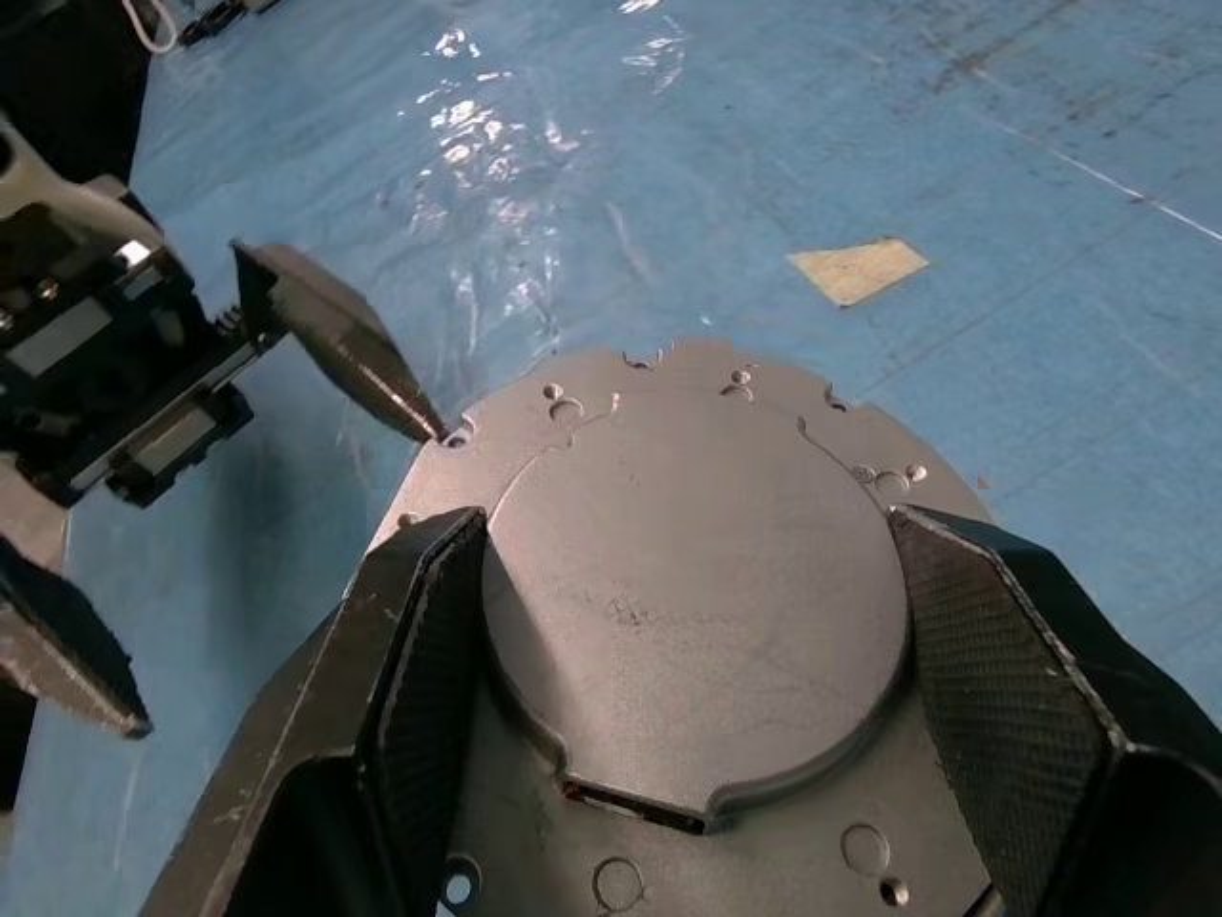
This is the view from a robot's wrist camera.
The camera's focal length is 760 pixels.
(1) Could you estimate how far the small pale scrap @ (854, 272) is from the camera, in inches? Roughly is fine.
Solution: 8 in.
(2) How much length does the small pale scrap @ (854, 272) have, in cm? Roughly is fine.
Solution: 3 cm.
